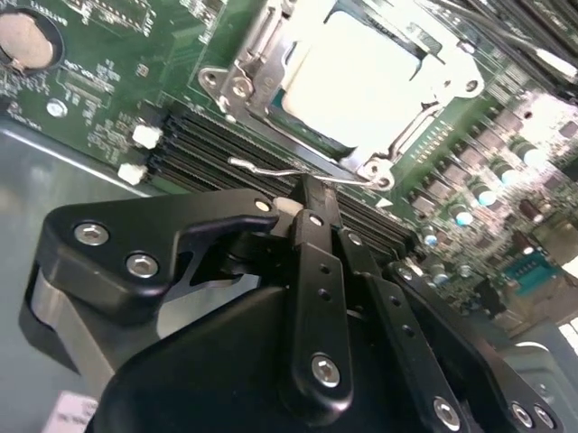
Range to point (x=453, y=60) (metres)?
about 0.144 metres
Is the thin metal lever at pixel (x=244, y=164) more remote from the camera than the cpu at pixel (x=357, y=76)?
yes
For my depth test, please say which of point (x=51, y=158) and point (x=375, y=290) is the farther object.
point (x=51, y=158)
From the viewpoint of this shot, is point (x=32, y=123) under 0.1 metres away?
no
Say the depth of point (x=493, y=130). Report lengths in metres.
about 0.161 metres
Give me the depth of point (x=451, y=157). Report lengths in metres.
about 0.171 metres
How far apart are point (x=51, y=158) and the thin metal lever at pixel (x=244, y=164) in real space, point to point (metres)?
about 0.088 metres
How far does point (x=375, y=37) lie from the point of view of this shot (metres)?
about 0.133 metres
